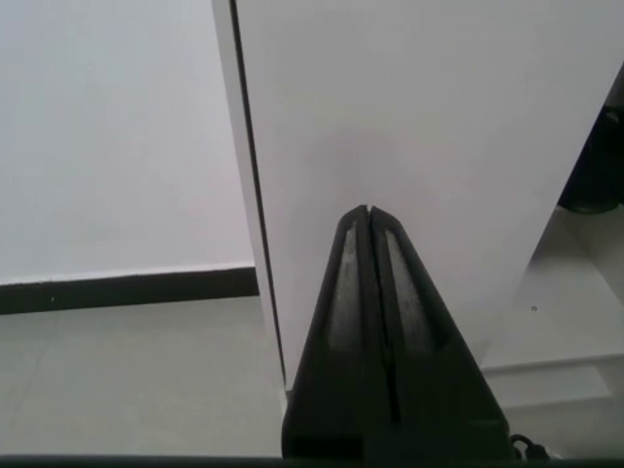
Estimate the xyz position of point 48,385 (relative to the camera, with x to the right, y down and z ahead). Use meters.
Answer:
(-0.399, 0.231, 0.664)

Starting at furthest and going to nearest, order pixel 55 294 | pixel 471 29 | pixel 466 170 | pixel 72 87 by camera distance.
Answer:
1. pixel 55 294
2. pixel 72 87
3. pixel 466 170
4. pixel 471 29

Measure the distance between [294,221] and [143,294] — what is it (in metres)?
0.527

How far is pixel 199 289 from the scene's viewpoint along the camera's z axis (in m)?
0.745

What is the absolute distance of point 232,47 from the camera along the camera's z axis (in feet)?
0.730

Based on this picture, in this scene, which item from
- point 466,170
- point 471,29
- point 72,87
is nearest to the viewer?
point 471,29

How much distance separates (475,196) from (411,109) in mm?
95

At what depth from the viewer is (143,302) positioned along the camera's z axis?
2.479ft

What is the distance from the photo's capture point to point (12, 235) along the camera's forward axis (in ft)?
2.147

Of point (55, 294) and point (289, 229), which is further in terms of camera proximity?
point (55, 294)

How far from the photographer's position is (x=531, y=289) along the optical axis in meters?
0.593

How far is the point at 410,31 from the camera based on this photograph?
0.229m

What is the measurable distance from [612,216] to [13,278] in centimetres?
91.8

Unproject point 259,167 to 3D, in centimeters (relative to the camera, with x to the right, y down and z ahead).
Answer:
(-3.3, -4.3, 27.5)

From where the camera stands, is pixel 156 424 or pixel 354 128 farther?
pixel 156 424

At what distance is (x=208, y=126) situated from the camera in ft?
1.829

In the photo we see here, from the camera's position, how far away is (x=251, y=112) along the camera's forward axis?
250 millimetres

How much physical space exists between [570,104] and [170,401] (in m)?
0.624

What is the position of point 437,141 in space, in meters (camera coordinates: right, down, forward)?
(0.083, -0.061, 0.278)

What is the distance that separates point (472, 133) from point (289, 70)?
127 mm

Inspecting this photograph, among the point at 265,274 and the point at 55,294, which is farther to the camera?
the point at 55,294

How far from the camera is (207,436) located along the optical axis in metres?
0.604

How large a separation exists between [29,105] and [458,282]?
52.8 centimetres
